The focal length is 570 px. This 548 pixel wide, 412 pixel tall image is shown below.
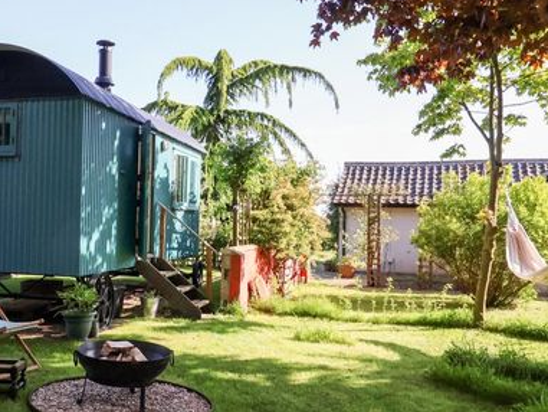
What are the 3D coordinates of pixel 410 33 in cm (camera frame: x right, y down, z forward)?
(130, -170, 611)

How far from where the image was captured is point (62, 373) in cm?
572

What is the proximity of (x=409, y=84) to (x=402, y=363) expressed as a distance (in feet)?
10.6

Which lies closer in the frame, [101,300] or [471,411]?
[471,411]

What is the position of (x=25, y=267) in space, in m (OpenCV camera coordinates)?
(-3.57, 0.88, 7.71)

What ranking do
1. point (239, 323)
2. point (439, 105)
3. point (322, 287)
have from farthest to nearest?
1. point (322, 287)
2. point (439, 105)
3. point (239, 323)

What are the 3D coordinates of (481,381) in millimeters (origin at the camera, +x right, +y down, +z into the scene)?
(1973, 1730, 6133)

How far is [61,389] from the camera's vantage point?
513 cm

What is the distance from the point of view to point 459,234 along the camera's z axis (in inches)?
508

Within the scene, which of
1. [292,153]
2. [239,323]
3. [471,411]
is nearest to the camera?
[471,411]

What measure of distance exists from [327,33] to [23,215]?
4.85 metres

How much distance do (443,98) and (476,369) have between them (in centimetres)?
632

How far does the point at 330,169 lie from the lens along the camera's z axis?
26182 millimetres

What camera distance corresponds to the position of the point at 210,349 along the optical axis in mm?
7197

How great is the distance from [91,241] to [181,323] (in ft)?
6.50

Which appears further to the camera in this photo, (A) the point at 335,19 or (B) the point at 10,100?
(B) the point at 10,100

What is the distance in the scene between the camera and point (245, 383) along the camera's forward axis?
5810mm

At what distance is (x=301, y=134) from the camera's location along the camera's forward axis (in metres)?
18.7

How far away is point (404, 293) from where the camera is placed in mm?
14561

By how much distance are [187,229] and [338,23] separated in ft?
21.0

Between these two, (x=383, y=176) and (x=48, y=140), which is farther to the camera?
(x=383, y=176)

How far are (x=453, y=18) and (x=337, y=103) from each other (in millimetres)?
12598

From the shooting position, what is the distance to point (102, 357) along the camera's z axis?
183 inches
